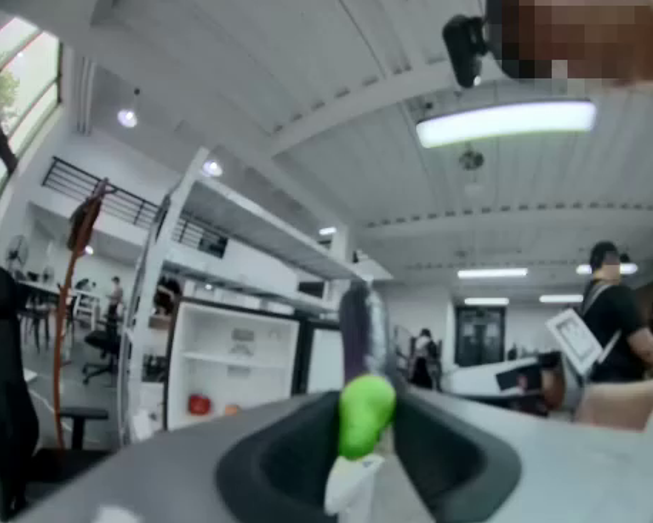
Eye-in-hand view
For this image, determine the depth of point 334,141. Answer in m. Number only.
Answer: 1.94
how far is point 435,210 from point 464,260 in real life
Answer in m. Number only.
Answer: 1.86
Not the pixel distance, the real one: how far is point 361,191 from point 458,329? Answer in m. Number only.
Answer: 4.67
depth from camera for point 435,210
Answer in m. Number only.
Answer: 2.56
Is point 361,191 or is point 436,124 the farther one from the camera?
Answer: point 361,191
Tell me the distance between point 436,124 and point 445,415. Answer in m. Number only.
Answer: 1.59
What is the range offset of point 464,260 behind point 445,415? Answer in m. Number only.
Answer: 3.66
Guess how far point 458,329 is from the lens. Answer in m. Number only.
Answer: 4.86
